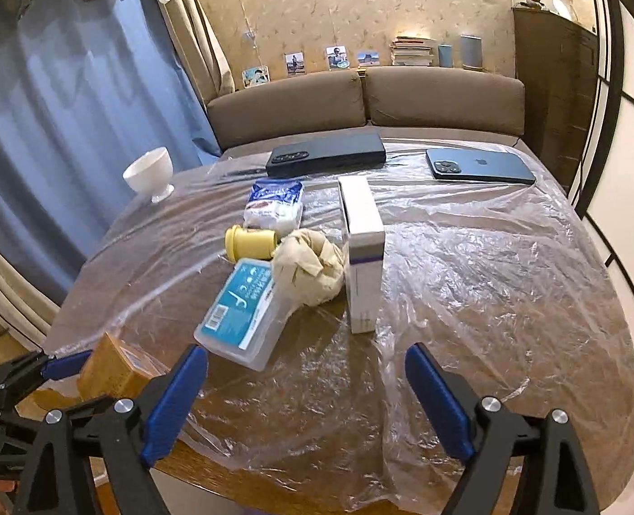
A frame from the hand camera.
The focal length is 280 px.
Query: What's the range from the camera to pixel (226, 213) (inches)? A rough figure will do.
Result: The camera is 12in from pixel (226, 213).
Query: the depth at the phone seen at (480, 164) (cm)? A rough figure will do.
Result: Depth: 28cm.
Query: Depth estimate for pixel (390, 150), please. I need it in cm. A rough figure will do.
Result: Maybe 34cm.
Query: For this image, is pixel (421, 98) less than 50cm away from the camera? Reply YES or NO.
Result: NO.
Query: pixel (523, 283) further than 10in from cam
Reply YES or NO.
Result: NO.
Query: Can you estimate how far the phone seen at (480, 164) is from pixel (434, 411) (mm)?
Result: My estimate is 310mm.
